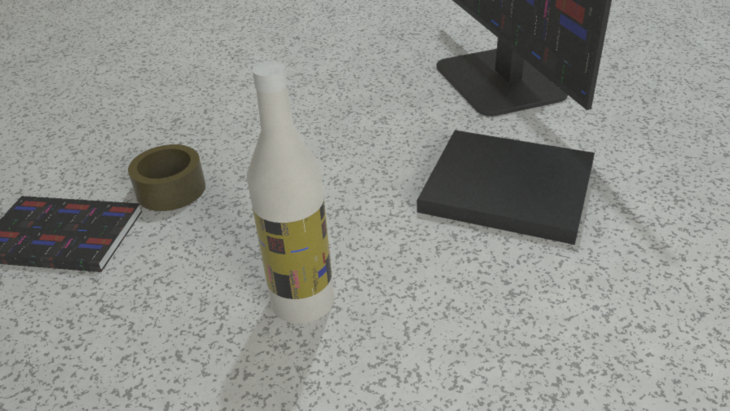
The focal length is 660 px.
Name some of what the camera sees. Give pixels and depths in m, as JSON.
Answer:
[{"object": "box", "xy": [509, 186], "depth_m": 0.908}, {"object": "bottle", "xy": [288, 206], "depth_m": 0.654}, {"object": "monitor", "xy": [542, 42], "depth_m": 1.018}]

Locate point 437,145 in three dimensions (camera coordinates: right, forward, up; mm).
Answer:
(115, 1039, 94)

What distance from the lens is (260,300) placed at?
0.789 m

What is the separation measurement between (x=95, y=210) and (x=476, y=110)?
620 millimetres

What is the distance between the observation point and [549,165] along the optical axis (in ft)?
3.089

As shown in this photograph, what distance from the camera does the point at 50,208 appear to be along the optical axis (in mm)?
930

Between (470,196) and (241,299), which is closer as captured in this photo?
(241,299)

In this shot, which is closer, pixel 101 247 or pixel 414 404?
pixel 414 404

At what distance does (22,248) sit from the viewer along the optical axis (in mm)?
864

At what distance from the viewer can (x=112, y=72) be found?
4.272 feet

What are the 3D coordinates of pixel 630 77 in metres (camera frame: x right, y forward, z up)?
(0.479, 1.189, 0.232)

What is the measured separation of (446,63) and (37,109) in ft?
2.481

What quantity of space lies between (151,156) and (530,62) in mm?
611

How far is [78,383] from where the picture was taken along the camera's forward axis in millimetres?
704

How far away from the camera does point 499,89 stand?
1.155 meters

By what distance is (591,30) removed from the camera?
892 mm

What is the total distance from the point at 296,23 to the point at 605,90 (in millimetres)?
679

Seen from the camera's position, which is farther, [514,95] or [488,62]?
[488,62]
